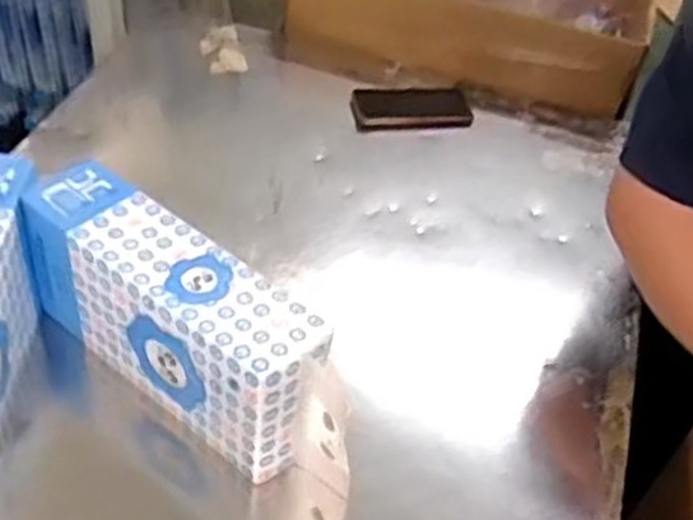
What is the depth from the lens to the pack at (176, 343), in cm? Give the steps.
Opposite edges: (24, 192), (299, 411)
Real size across the line of sight ≈ 34.2 cm
Apparent size = √((299 - 24)² + (411 - 192)²) = 352 px
Focal length ≈ 860 px
Distance from the camera = focal length × real size / apparent size = 860 × 34.2 / 352 = 83.6 cm
